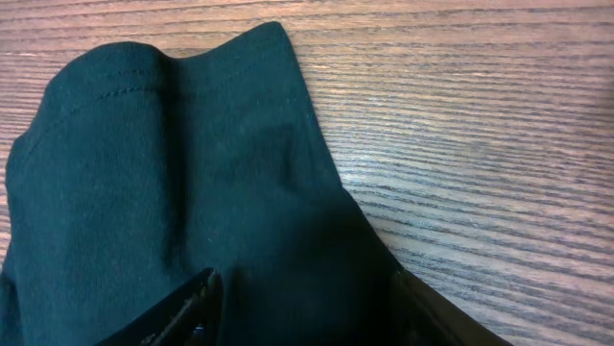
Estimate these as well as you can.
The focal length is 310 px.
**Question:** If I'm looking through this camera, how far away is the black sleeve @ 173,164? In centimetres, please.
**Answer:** around 11 centimetres

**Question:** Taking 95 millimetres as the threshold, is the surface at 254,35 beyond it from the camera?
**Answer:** yes

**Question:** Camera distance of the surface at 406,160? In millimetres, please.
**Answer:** around 120 millimetres

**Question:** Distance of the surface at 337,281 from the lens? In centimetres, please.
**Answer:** around 10 centimetres

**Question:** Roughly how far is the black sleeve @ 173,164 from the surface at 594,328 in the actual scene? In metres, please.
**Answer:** around 0.15 metres

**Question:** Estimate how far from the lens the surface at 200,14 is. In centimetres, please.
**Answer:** around 16 centimetres

